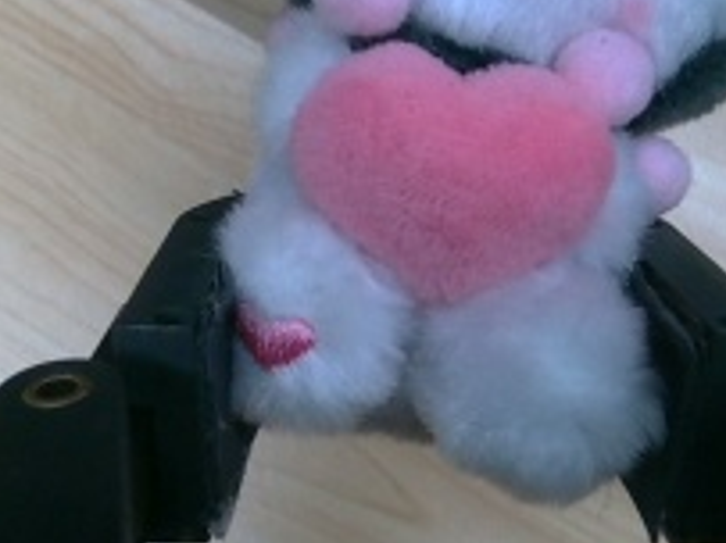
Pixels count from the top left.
In this image, the depth of the surface at (212, 301) is roughly 7.9 cm.
Of the surface at (581, 519) and the surface at (523, 273), the shallower in depth is the surface at (523, 273).
From the viewpoint of this photo, the surface at (291, 526) is 18.4 cm away.
